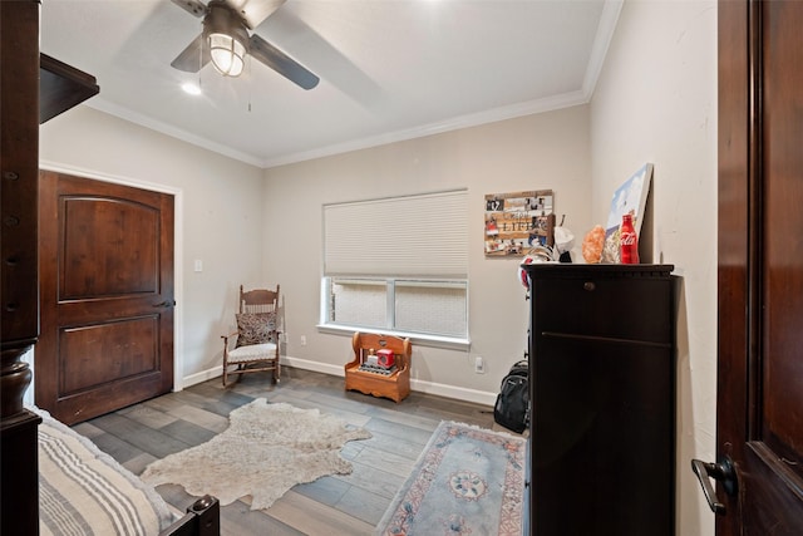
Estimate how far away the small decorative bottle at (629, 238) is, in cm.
114.3
